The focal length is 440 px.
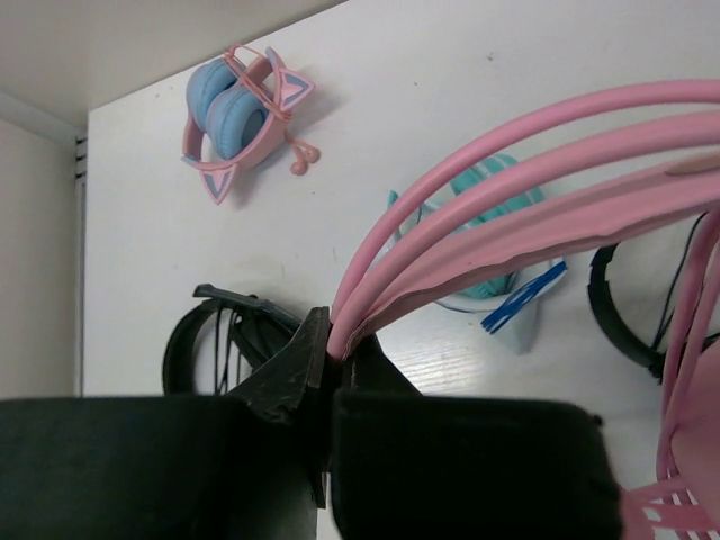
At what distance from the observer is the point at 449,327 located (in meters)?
0.424

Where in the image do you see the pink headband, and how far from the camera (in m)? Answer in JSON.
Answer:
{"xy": [540, 169], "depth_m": 0.085}

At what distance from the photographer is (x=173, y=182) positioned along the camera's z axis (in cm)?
58.1

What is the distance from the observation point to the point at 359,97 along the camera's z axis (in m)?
0.508

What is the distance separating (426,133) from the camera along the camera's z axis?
47.1 cm

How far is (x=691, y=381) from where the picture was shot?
0.551 ft

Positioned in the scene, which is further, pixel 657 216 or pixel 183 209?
pixel 183 209

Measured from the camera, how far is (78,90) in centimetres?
62.7

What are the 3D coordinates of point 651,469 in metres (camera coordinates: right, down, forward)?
(0.233, 0.156, 0.349)

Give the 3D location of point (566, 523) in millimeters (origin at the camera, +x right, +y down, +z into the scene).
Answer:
(14, 16, 29)

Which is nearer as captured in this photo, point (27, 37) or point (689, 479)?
point (689, 479)

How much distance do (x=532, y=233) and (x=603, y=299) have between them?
0.278 meters

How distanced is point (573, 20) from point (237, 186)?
407 mm

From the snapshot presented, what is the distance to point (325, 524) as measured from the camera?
89mm

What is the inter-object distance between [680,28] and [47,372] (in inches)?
32.15

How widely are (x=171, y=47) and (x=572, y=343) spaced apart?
1.959 ft

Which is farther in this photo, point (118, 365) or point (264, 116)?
point (118, 365)

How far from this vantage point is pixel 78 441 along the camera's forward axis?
3.2cm
